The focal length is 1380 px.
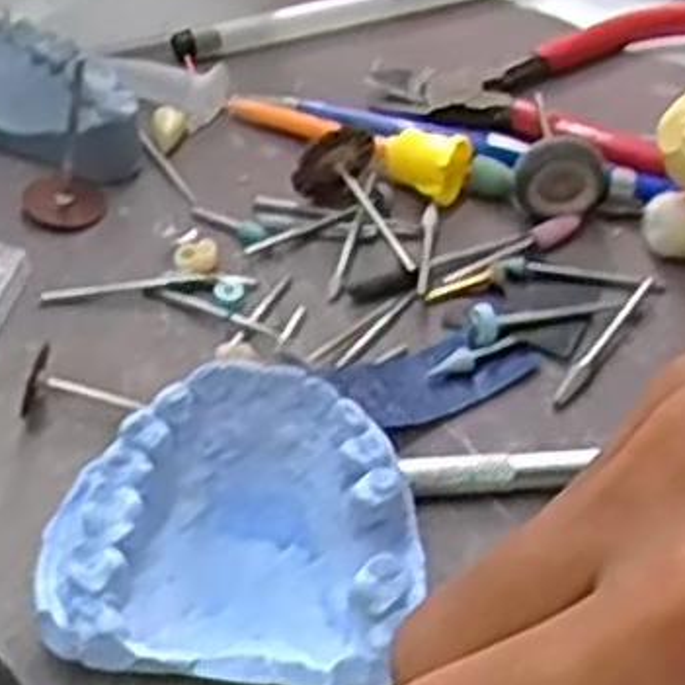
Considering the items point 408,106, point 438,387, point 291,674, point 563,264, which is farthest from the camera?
point 408,106

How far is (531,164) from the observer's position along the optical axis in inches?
14.01

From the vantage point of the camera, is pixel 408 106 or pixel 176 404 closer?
pixel 176 404

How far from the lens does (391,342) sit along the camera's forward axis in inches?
12.93

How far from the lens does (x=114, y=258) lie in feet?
1.130

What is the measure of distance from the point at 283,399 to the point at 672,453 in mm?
114

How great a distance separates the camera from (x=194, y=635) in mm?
265

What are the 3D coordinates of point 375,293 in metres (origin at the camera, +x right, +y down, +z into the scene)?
(0.008, -0.012, 0.339)

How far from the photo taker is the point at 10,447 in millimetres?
303

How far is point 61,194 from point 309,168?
64 millimetres

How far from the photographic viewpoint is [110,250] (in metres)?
0.346

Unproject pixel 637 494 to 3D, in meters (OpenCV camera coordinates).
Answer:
(0.037, 0.019, 0.172)

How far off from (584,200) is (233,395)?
0.427 feet

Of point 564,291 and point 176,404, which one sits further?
point 564,291

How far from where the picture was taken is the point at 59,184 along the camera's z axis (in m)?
0.355

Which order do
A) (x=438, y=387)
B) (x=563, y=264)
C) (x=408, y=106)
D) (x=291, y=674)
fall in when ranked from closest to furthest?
(x=291, y=674), (x=438, y=387), (x=563, y=264), (x=408, y=106)

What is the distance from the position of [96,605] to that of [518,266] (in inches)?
5.64

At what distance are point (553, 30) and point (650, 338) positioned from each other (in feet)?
0.466

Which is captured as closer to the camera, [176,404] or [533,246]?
[176,404]

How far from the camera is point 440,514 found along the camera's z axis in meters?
0.299

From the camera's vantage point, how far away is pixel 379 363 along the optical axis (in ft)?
1.053

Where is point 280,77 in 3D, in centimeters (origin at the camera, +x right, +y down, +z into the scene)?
(-1.9, -7.9, 40.6)

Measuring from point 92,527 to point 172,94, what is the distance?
0.522 feet
